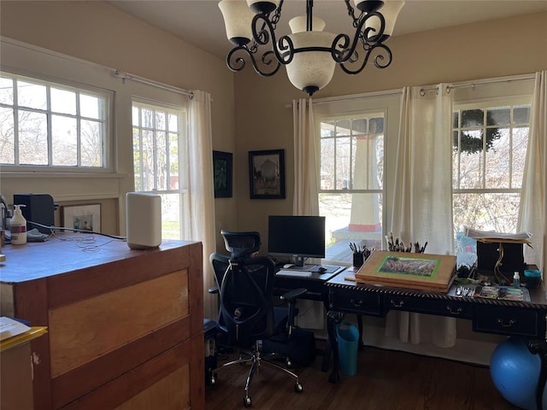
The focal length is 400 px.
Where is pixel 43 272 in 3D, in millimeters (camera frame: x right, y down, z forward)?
(-532, 157, 925)

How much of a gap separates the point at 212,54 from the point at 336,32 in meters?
1.22

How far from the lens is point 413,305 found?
266 cm

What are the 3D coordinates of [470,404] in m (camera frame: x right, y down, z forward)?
(1.30, 1.32, 2.65)

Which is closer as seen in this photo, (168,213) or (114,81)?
(114,81)

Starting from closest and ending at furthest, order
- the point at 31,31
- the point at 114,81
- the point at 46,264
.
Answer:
the point at 46,264 < the point at 31,31 < the point at 114,81

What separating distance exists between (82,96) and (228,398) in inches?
89.9

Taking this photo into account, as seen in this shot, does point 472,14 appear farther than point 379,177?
No

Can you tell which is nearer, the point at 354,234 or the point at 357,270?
the point at 357,270

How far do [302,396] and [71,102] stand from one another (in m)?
2.52

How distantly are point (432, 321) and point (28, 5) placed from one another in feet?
11.8

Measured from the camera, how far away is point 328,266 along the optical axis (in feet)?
11.9

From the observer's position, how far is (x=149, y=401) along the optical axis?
1184 mm

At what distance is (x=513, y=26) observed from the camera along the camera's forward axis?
3043 mm

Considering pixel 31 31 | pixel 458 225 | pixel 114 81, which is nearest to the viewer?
pixel 31 31

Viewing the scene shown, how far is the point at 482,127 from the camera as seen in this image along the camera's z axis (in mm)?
3223

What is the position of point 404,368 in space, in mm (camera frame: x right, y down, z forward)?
(1042, 1299, 3184)

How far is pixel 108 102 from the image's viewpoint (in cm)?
281

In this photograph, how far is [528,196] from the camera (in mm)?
2953

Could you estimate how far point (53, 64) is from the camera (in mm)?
2420

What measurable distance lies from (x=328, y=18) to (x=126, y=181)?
6.41 feet

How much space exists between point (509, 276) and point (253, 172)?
2418 mm

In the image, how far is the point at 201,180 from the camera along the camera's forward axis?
3498 mm
